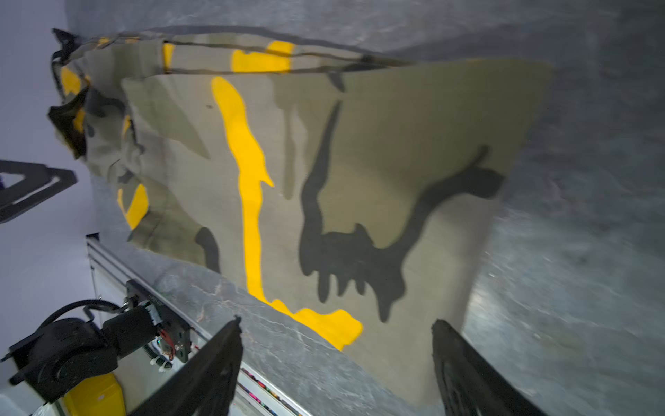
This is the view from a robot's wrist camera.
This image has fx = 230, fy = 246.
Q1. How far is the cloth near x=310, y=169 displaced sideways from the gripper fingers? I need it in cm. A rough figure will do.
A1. 2 cm left

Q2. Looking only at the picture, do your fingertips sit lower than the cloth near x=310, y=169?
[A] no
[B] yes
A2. [B]

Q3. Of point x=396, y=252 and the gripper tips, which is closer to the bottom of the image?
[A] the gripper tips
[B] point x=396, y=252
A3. [A]

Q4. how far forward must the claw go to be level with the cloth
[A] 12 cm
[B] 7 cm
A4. [A]

